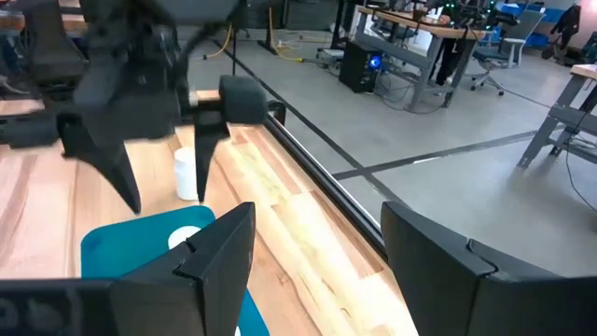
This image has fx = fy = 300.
Q1. Give the depth of the spot at (496,214) relative to the camera. Answer in a sentence.
A1. In camera coordinates, the spot at (496,214) has a depth of 2.00 m.

Q2. Which one is more in the foreground, the spot at (553,172) or the spot at (26,267)? Answer in a sentence.
A2. Of the spot at (553,172) and the spot at (26,267), the camera is closer to the spot at (26,267).

Q3. is the spot at (450,141) further away than 5 m from cam
(Y/N)
A3. N

Q4. If I'm looking through this camera, how far away is the spot at (503,292)? Answer in a sentence.
A4. The spot at (503,292) lies at roughly 0.05 m from the camera.

Q5. what is distance of the spot at (399,177) to the camera
Answer in a sentence.
A5. In camera coordinates, the spot at (399,177) has a depth of 2.21 m.

Q6. How far from the camera would you say the spot at (591,233) is? Answer in a sentence.
A6. The range from the camera to the spot at (591,233) is 1.95 m.

